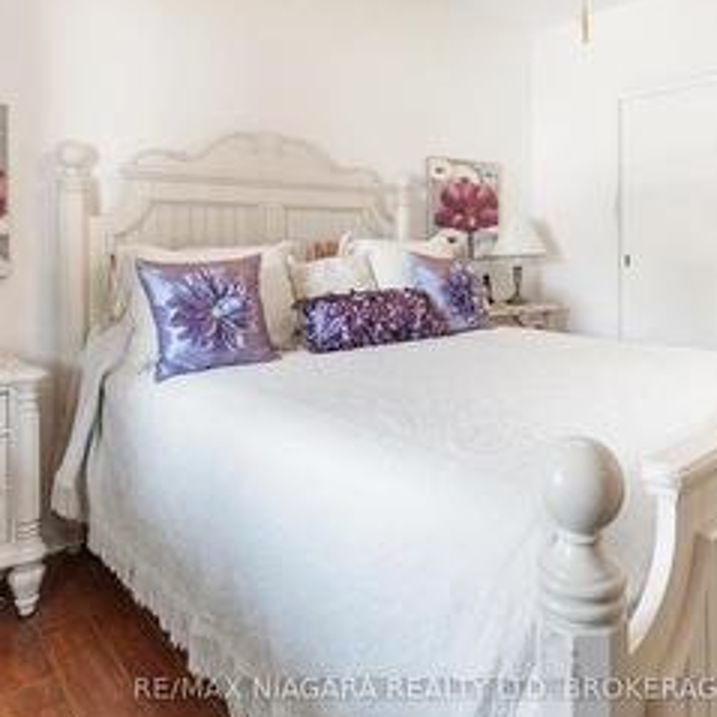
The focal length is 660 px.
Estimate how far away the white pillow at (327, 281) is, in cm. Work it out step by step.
Opposite edges: (292, 282), (369, 269)
Physical size: about 30.5 cm
Size in pixels = sqrt((369 - 292)^2 + (282 - 269)^2) = 78 px
Distance = focal length * physical size / size in pixels = 660 * 30.5 / 78 = 258.1 cm
